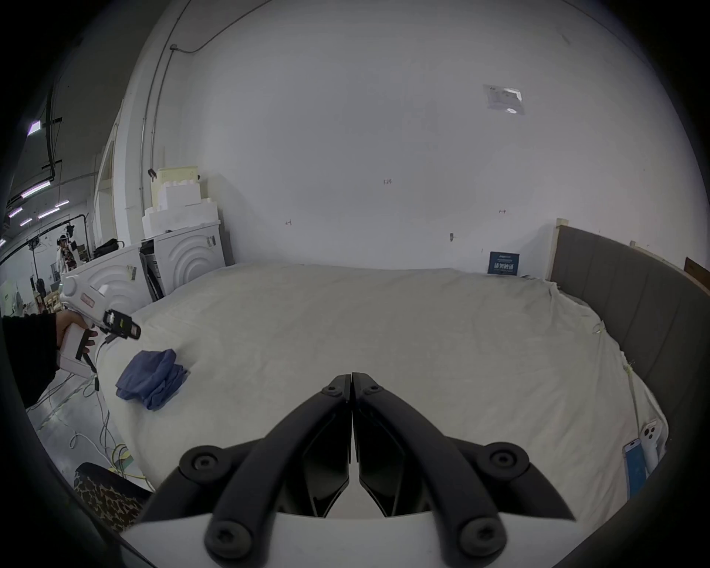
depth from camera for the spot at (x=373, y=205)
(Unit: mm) Seen from the camera, the spot at (x=373, y=205) lies at a depth of 1081 mm.
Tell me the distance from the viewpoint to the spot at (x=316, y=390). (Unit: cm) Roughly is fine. From where the picture was taken, the spot at (x=316, y=390) is about 39 cm away.
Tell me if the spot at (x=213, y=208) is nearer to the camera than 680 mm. No.
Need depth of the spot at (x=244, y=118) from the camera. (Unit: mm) The z-distance from the camera to the spot at (x=244, y=118) is 1080 mm.
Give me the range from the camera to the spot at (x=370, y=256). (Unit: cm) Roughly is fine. Looking through the camera, the spot at (x=370, y=256) is about 119 cm away.
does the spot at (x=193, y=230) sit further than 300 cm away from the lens No.
